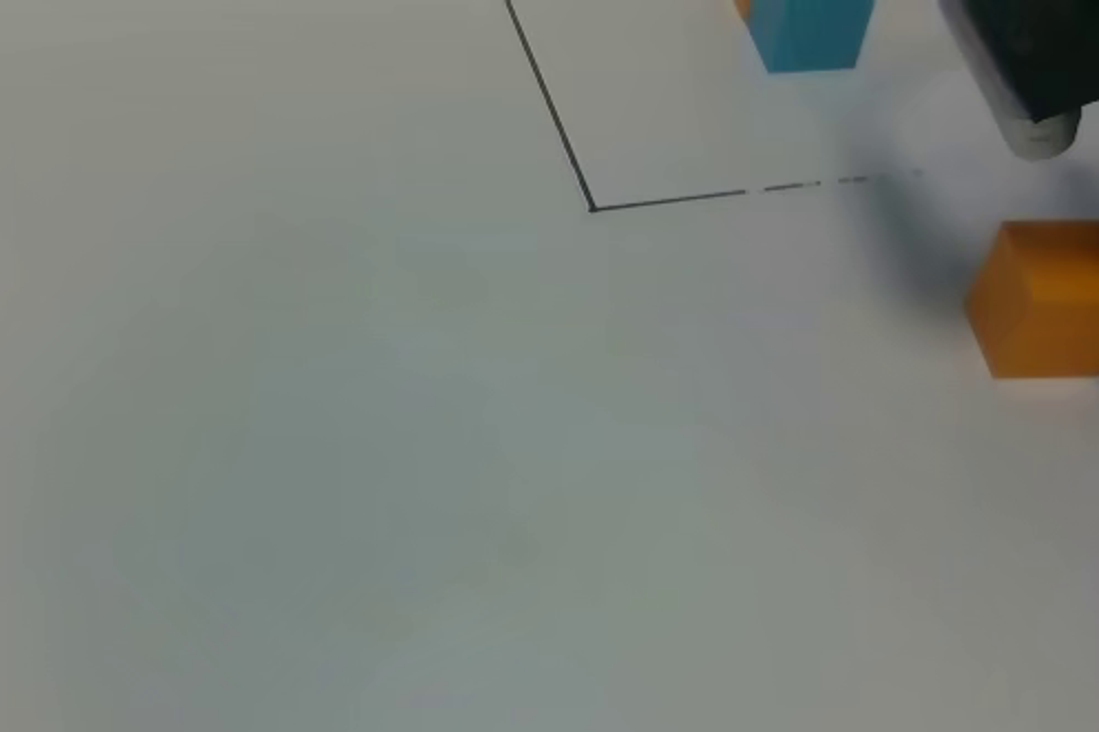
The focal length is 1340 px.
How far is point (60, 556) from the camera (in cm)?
34.4
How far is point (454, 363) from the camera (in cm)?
39.1
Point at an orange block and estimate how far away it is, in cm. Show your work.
Location: (1038, 297)
Edges: (1034, 222), (1034, 377)
Apparent span = 377 - 222 = 155 px
Real span ~ 4.4 cm
Distance from the camera = focal length * real span / apparent span = 1340 * 4.4 / 155 = 38.0 cm
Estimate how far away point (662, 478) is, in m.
0.36
